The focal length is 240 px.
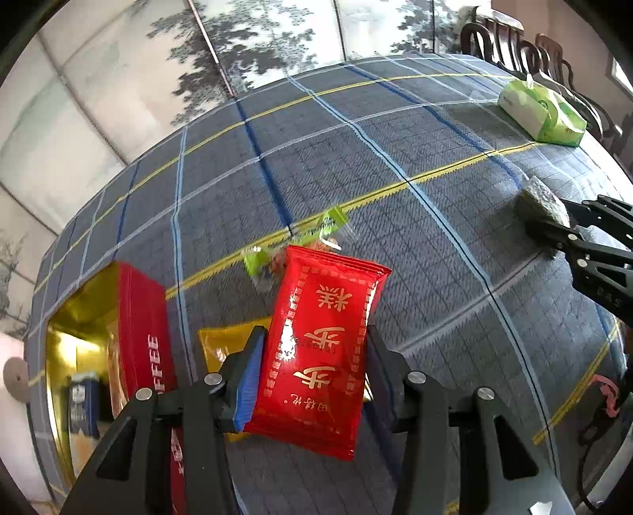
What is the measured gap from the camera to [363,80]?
0.292 m

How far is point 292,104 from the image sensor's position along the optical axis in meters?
0.281

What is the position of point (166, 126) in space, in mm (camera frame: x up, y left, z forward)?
(516, 542, 650)

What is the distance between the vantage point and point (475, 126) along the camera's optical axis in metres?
0.204

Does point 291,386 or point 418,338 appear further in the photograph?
point 418,338

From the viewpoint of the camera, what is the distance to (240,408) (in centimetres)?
6.7

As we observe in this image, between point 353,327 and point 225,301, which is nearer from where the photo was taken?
point 353,327

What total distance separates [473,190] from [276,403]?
20.6cm

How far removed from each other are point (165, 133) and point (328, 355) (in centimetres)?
96.2

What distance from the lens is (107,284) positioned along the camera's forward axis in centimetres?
15.3

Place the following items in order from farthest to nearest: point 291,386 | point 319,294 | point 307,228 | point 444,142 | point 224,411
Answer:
1. point 444,142
2. point 307,228
3. point 319,294
4. point 291,386
5. point 224,411

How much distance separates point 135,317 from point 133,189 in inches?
10.52

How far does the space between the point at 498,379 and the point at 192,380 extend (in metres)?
0.199

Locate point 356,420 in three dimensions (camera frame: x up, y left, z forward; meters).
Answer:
(-0.064, -0.017, 0.088)

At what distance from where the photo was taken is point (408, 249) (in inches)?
6.09

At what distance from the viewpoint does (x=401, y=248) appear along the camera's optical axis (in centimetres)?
15.6

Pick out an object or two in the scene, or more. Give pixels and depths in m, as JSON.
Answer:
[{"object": "red toffee tin", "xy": [139, 317], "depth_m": 0.134}, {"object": "red snack packet", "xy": [321, 341], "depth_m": 0.106}, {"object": "small green packet", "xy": [317, 238], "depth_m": 0.158}, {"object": "yellow packet", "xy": [226, 345], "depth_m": 0.133}]

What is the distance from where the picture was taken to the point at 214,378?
74mm
